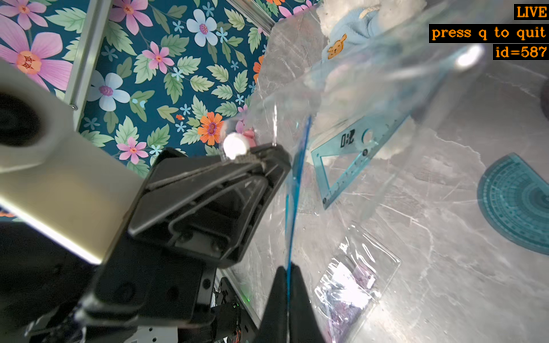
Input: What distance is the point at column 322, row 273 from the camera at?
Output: About 13.5in.
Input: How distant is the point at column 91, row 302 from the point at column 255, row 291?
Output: About 17.3in.
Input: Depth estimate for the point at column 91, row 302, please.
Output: About 3.1in.
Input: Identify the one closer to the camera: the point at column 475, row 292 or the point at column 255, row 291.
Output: The point at column 475, row 292.
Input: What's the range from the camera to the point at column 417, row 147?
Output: About 10.9in.
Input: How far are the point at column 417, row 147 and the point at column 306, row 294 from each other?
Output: About 11.1in.
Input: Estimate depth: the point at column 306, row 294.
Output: About 2.9in.
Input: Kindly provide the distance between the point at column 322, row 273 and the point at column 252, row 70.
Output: About 25.5in.
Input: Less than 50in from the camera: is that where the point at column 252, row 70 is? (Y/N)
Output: Y.
